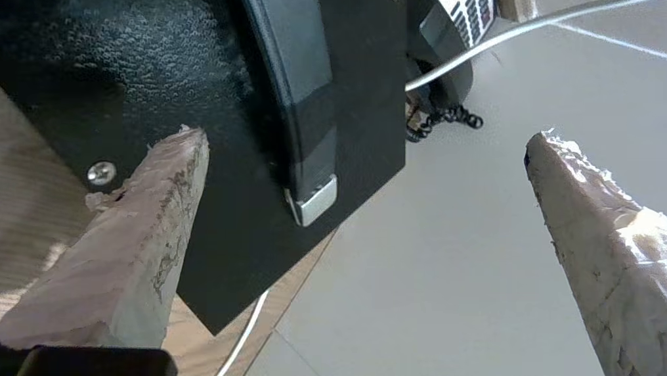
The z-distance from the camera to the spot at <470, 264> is 50 cm.
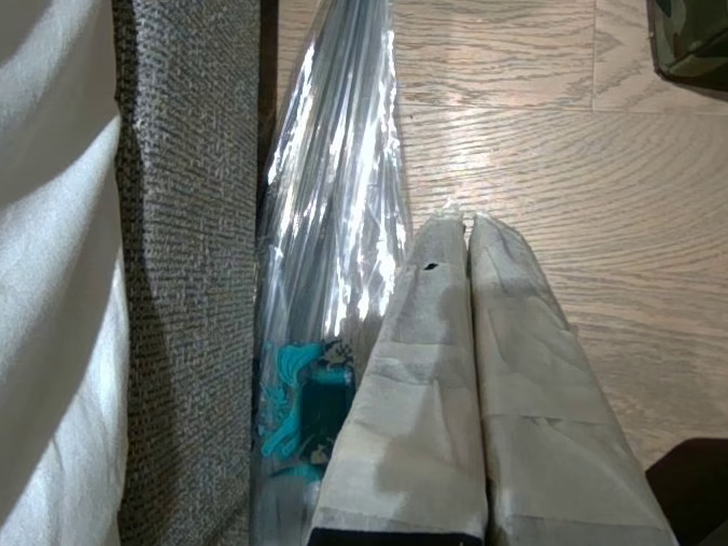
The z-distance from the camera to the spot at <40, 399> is 21 cm.
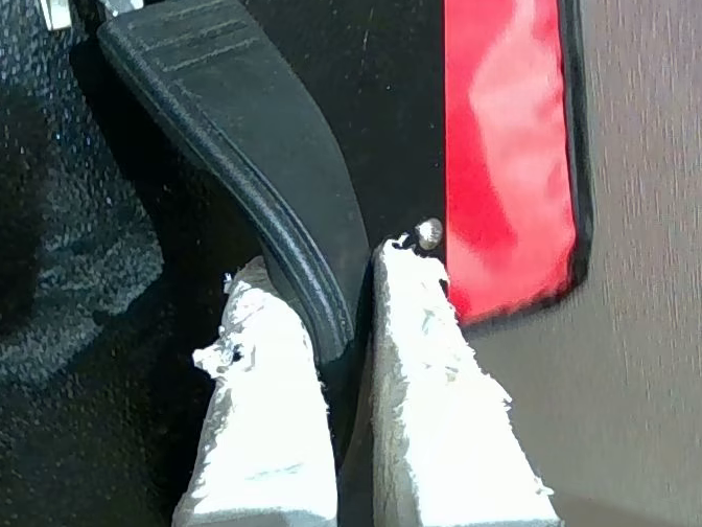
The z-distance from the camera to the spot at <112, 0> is 11 cm.
